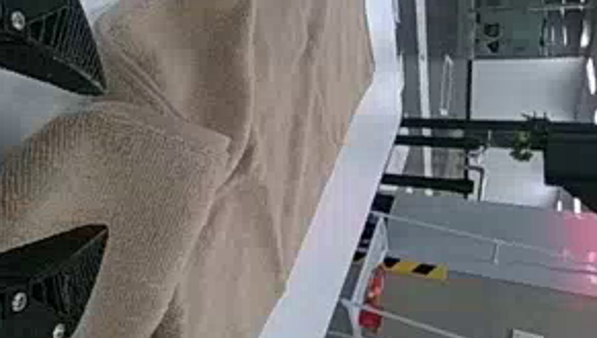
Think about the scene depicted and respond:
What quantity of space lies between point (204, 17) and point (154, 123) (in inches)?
3.64

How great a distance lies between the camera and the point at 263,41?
0.373 metres

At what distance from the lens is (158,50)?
254 millimetres

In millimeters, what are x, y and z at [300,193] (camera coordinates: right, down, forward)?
(1, 25, 465)

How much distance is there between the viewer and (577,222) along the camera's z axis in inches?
97.68

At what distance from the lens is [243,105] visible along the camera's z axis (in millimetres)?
307

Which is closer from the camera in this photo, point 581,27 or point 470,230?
point 470,230

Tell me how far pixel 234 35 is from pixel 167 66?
4.9 centimetres

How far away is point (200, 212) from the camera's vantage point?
0.763ft

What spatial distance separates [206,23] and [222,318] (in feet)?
0.739

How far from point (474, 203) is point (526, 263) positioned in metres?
0.504

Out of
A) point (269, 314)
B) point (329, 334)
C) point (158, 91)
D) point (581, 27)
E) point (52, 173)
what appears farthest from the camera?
point (581, 27)

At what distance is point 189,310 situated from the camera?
0.310 metres

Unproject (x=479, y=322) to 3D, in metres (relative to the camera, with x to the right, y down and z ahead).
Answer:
(0.843, 0.724, 2.175)

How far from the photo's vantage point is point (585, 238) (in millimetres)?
2402

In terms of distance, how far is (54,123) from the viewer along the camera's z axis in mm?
196

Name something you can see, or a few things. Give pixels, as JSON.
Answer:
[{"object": "green plant", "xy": [528, 136]}]

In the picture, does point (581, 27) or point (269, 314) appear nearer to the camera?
point (269, 314)
